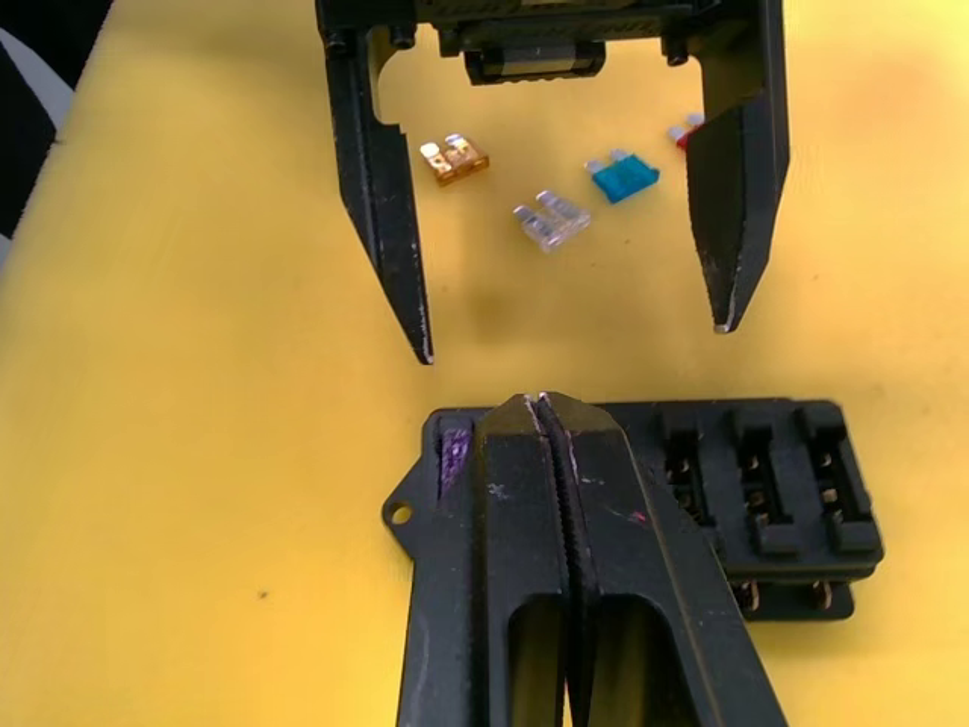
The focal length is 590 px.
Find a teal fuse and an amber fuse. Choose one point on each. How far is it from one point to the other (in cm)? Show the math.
Teal fuse: pixel (621, 177), depth ≈ 18.8 cm
Amber fuse: pixel (456, 156), depth ≈ 19.1 cm
Difference across the image ≈ 5.3 cm
Depth difference = 19.1 − 18.8 = 0.3 cm
Total distance = √(difference across the image² + depth difference²) = √(5.3² + 0.3²) = 5.3 cm
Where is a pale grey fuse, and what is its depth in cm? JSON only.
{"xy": [548, 223], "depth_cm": 18.3}
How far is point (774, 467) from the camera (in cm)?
11.9
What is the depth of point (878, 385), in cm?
15.9
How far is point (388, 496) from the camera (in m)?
0.14
